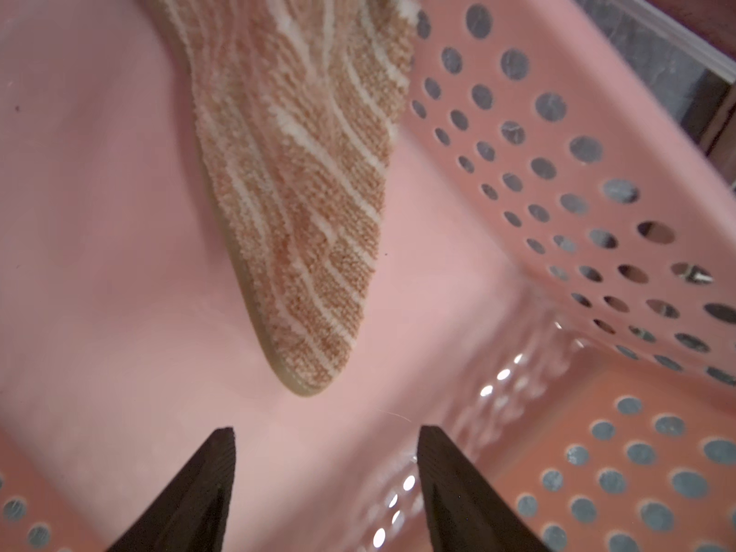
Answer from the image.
For the fingertips to be even with the basket seen at <555, 191>, the arm must advance 4.1 cm.
Taken left-right from the claw, the basket seen at <555, 191> is located 7.6 cm right.
